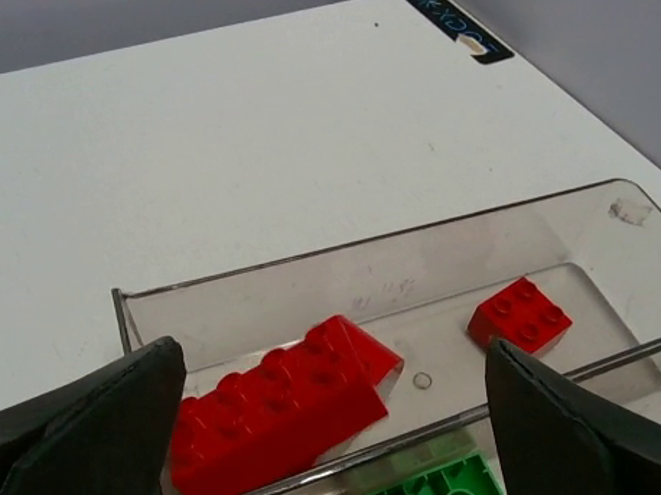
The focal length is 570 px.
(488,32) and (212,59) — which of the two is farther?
(488,32)

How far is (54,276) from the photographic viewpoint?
27.0 cm

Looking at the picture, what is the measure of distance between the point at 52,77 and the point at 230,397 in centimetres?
28.1

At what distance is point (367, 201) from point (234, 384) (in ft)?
0.535

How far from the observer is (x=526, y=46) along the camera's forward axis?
0.431m

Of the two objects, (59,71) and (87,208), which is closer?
(87,208)

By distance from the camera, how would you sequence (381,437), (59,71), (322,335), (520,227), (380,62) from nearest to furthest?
(322,335) → (381,437) → (520,227) → (59,71) → (380,62)

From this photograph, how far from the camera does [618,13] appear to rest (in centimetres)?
35.8

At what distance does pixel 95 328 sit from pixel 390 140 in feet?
0.661

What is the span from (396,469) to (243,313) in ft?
0.272

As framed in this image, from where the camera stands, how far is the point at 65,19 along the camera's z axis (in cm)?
39.9

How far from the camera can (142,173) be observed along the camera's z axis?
1.042ft

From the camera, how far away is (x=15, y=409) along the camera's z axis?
3.81 inches

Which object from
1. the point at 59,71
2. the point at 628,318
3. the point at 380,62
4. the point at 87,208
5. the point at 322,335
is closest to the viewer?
the point at 322,335

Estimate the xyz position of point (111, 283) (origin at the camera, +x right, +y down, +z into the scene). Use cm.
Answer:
(-10.2, 1.7, 26.9)

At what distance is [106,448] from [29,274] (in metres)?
0.192

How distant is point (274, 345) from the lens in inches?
9.77

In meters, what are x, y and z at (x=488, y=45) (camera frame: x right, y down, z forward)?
(0.121, -0.153, 0.435)

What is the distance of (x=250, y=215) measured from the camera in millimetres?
304

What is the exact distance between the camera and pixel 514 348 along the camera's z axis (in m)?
0.134

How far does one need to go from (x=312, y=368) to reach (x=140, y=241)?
0.137 metres

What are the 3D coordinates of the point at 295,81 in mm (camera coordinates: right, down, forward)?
(-23, -109, 385)

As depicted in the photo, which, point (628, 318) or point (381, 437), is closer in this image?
point (381, 437)
